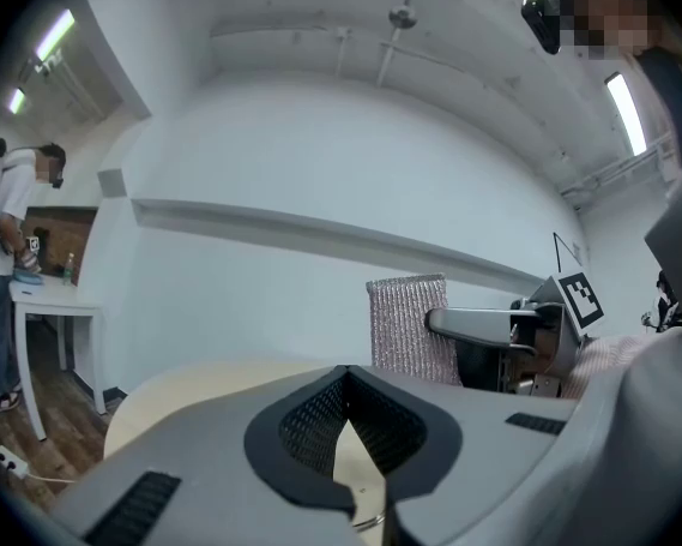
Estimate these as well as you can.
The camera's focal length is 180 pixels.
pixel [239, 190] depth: 36.0 in
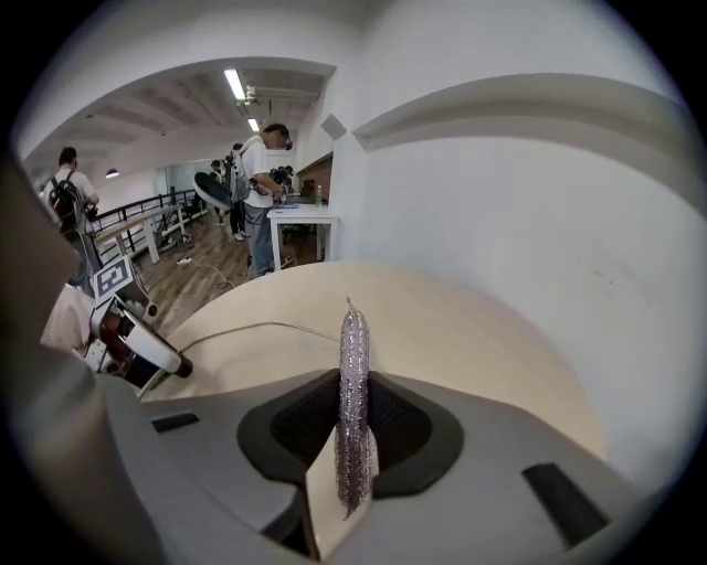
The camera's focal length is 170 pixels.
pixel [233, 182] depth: 41.4 in
